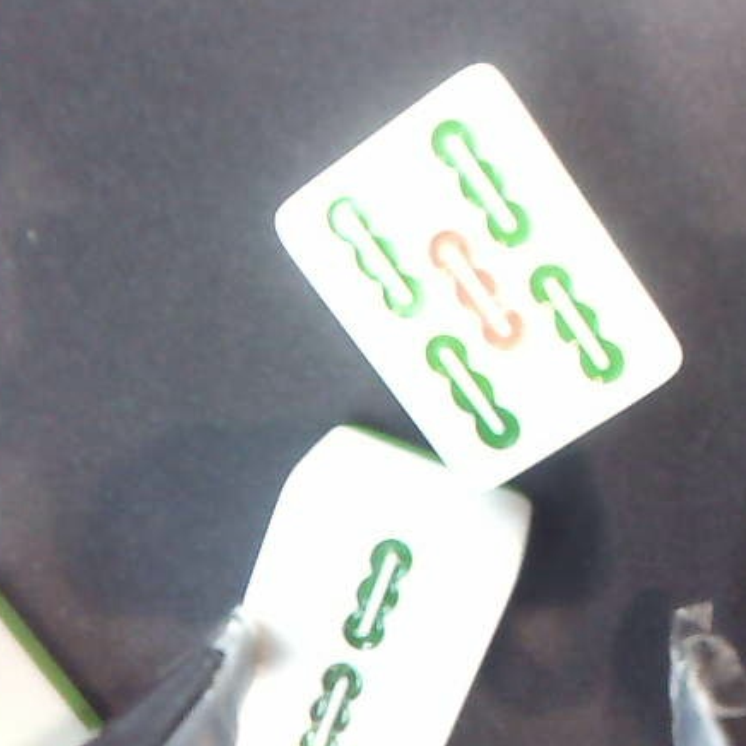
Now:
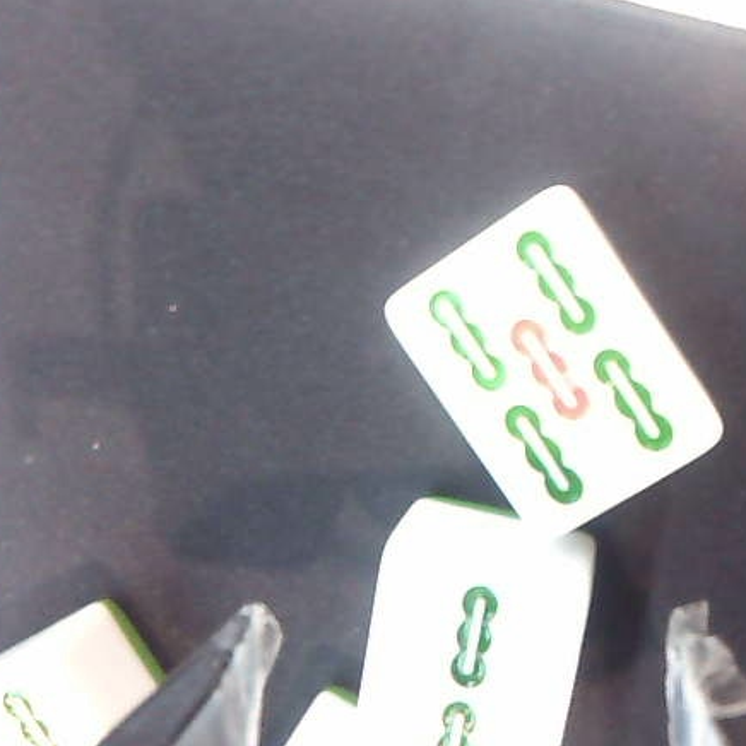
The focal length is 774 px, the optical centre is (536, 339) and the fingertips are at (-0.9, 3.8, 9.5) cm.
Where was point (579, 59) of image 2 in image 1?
out of view
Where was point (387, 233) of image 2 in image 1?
[283, 138]
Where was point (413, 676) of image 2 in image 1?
[301, 634]
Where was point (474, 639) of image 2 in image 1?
[378, 596]
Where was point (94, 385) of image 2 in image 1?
out of view
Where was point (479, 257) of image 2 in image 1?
[386, 153]
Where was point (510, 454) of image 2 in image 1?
[433, 393]
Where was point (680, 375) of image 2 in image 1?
[631, 292]
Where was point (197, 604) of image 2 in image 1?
[85, 580]
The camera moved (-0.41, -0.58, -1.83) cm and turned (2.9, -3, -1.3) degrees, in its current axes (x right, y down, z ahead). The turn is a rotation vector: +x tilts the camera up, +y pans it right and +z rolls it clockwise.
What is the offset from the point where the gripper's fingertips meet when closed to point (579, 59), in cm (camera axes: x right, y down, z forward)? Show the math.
Same point in image 1: out of view, so can't triangulate
Estimated depth ~ 12.7 cm
Right of the camera = (x - centre x) * depth / focal length = (579 - 536) * 12.7 / 774 = 0.7 cm
Down from the camera = (y - centre y) * depth / focal length = (59 - 339) * 12.7 / 774 = -4.6 cm
From the fingertips = (right, down, depth) - fingertips = (0.7, -4.6, 12.7) - (-0.9, 3.8, 9.5) = (1.6, -8.4, 3.2) cm
Between the fingers? no
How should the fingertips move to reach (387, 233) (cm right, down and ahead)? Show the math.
Same point in image 1: (283, 138)
Lens distortion: small
Corrected for the turn = (283, 138) rotated by (-2.9, 3, 1.3) degrees = (334, 177)
Disparity in y = 177 - 233 = -56 px
Pixels from centre = 177 - 339 = -162 px
Depth = (focal length * move down - pixels from centre * move ahead) / disparity = (774 * (-0.58) - (-162) * (-1.83)) / (-56) = (-448.92 - 296.46) / (-56) = -745.38 / (-56) = 13.3 cm
Right of the camera = (x - centre x) * depth / focal length = (387 - 536) * 13.3 / 774 = -2.6 cm
Down from the camera = (y - centre y) * depth / focal length = (233 - 339) * 13.3 / 774 = -1.8 cm
From the fingertips = (right, down, depth) - fingertips = (-2.6, -1.8, 13.3) - (-0.9, 3.8, 9.5) = (-1.7, -5.6, 3.8) cm
Between the fingers? no
